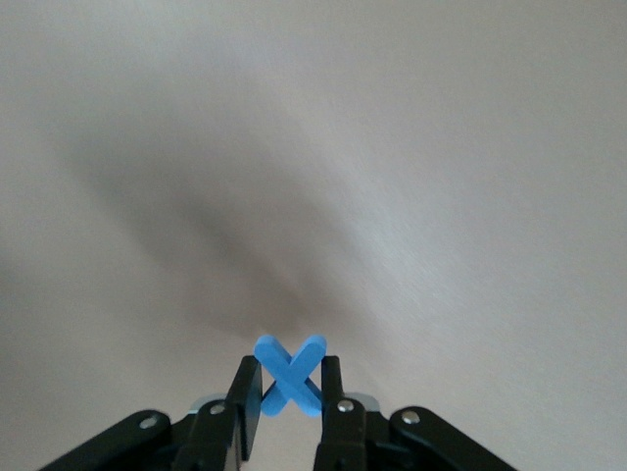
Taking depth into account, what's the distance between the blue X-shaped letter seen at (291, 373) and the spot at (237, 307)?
3 inches.
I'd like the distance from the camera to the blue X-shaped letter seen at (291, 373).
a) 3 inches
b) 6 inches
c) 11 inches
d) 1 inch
b
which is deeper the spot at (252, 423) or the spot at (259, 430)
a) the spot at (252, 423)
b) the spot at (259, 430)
b
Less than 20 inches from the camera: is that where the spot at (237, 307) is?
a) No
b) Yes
b
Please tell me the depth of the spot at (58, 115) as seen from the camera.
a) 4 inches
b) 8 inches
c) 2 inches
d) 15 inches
b
